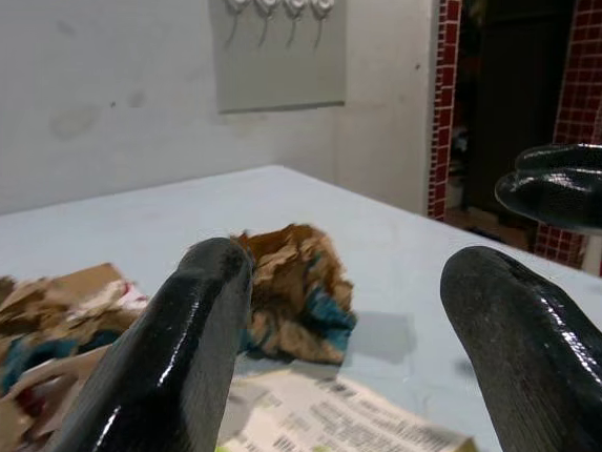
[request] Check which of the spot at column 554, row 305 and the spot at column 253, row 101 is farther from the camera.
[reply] I think the spot at column 253, row 101.
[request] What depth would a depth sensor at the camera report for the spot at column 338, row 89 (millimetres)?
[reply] Close to 912 mm.
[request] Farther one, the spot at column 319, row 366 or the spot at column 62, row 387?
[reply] The spot at column 319, row 366, I'd say.
